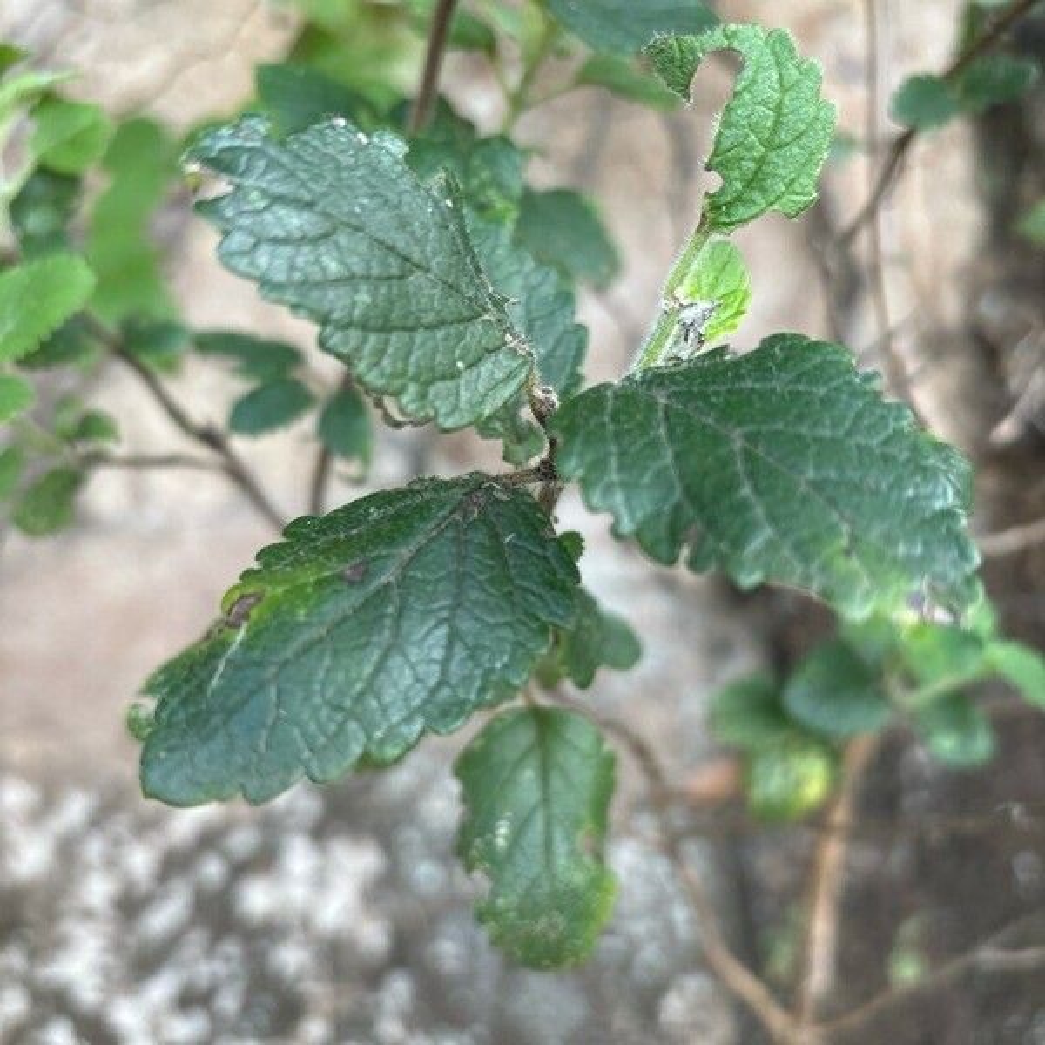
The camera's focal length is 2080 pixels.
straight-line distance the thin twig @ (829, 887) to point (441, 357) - 17.2 centimetres
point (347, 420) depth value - 25.6 centimetres
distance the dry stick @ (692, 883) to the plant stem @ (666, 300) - 13.0 centimetres
